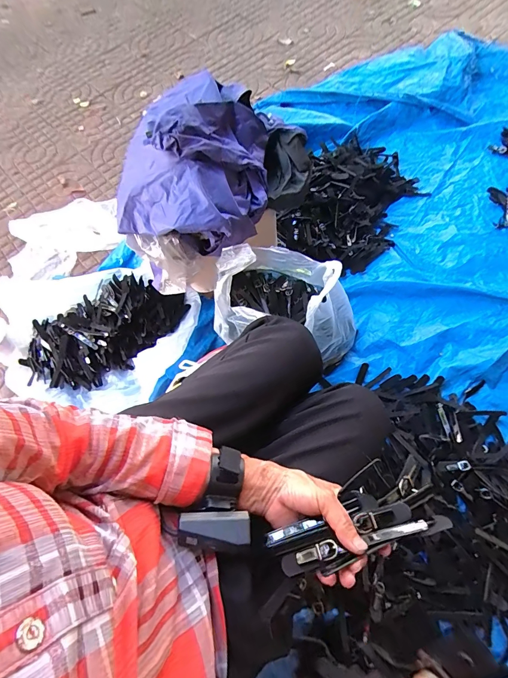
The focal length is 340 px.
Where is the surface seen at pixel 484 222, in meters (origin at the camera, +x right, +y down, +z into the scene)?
(0.688, -0.349, 1.014)

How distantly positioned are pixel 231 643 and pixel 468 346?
0.80 metres

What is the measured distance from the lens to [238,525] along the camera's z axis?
0.33 meters

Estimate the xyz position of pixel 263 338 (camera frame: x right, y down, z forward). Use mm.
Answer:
(13, 0, 486)

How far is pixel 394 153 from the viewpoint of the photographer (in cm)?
116.3

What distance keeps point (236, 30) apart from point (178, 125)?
161.5 cm

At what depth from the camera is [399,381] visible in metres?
0.81

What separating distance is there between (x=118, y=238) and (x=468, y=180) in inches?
44.67

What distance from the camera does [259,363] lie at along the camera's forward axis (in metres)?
0.46

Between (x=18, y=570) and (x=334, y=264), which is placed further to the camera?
(x=334, y=264)

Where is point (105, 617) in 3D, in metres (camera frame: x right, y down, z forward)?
(-0.089, 0.167, 0.203)

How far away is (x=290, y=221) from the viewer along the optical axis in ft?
3.36

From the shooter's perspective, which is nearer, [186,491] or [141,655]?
[141,655]

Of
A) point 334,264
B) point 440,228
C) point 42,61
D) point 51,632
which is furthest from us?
point 42,61

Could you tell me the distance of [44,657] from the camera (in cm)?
16.1

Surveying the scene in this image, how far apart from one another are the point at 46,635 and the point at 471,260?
1.11 m

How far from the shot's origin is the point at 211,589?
0.34 m

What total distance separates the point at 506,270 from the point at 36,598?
1.15 meters

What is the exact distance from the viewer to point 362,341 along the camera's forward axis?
0.87 meters

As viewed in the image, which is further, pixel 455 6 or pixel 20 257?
pixel 455 6

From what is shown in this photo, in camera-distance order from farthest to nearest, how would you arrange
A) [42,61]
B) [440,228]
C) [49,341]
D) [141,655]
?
[42,61] > [440,228] > [49,341] > [141,655]

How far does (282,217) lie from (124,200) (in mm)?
505

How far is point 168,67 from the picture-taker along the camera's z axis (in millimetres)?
1639
